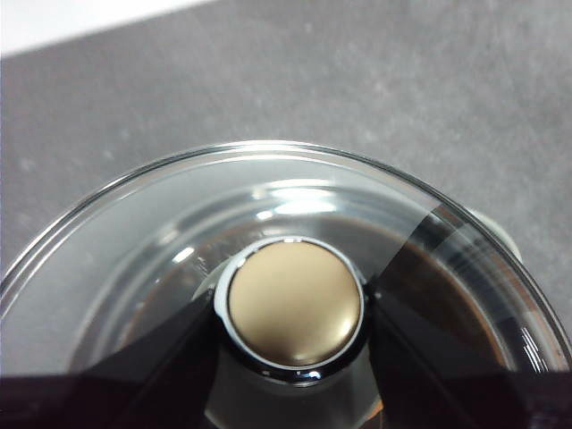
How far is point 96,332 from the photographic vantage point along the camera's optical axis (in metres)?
0.17

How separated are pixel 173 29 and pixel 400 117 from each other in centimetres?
34.1

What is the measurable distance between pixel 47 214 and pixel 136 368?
38.4cm

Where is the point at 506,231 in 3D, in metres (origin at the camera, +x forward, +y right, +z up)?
(0.412, 0.216, -0.017)

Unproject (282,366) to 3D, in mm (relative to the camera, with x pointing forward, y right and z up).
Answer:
(97, -2, -36)

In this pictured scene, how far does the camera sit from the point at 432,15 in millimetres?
624

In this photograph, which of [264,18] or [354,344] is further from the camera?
[264,18]

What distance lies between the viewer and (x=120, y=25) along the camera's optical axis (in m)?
0.57

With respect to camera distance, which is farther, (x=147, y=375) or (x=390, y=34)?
(x=390, y=34)

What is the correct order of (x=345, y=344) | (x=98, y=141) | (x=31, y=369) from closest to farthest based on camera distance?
(x=345, y=344) → (x=31, y=369) → (x=98, y=141)

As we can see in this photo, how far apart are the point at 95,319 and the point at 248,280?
0.10 m

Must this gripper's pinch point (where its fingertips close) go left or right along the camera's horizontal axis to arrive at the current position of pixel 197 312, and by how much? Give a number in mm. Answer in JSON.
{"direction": "left", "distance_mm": 25}

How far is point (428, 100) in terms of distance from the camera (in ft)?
1.70

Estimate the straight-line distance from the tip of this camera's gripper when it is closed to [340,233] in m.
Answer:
0.07

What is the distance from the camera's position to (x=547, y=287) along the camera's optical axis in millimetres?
380

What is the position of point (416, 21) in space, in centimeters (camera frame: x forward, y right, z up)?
(61.5, 18.7, 29.3)

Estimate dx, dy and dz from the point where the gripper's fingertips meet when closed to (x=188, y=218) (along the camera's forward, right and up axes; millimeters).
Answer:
(54, -48, 25)

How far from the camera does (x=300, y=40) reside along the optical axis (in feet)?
1.89

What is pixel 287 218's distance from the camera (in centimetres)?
19.1

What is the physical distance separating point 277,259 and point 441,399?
52mm

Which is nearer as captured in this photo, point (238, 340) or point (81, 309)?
point (238, 340)

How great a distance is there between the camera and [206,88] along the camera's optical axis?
1.675ft

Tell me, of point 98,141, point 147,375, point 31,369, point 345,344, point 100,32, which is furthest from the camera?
point 100,32

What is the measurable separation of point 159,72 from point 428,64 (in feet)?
1.18

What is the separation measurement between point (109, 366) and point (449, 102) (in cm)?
52.3

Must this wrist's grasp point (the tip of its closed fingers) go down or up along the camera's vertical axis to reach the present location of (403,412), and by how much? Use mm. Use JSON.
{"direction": "down", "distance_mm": 19}

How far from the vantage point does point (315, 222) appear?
0.19 metres
